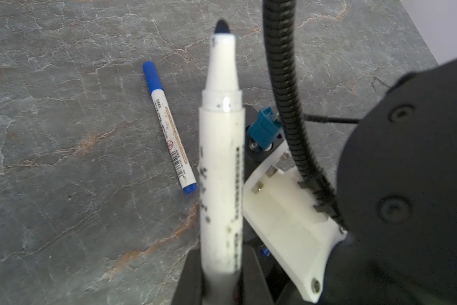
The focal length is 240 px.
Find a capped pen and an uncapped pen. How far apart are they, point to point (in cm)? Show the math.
Capped pen: at (169, 129), depth ≈ 23.3 cm
Uncapped pen: at (220, 177), depth ≈ 6.2 cm
Offset in the image plane ≈ 4.8 cm
Depth offset = 23.3 - 6.2 = 17.1 cm
Distance = sqrt(offset in the image plane^2 + depth offset^2) = sqrt(4.8^2 + 17.1^2) = 17.8 cm
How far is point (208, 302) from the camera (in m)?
0.069
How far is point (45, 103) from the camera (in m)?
0.217
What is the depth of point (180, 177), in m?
0.222
